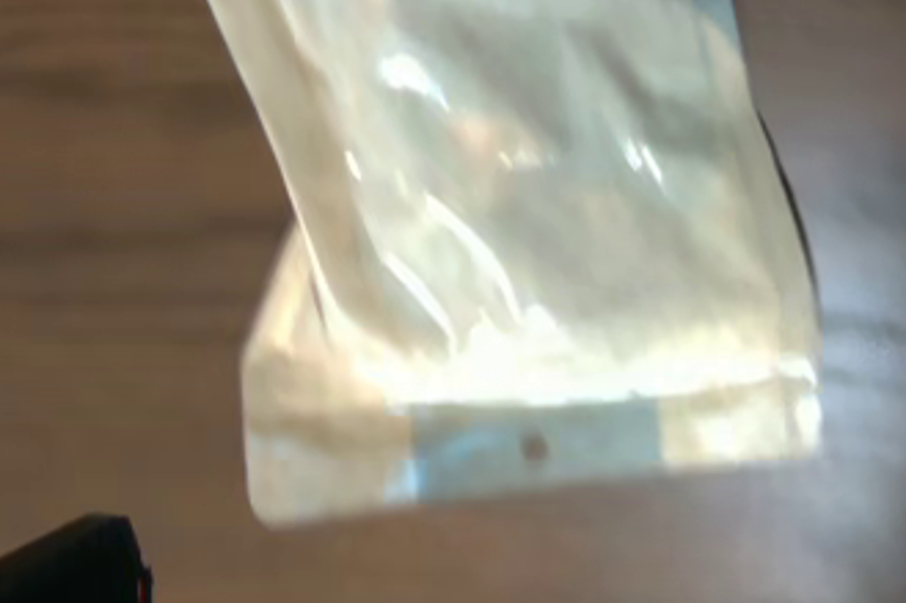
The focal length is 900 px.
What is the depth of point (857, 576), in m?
0.258
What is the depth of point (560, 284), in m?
0.221
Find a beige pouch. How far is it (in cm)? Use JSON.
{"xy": [538, 323], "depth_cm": 22.5}
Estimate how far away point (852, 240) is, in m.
0.228
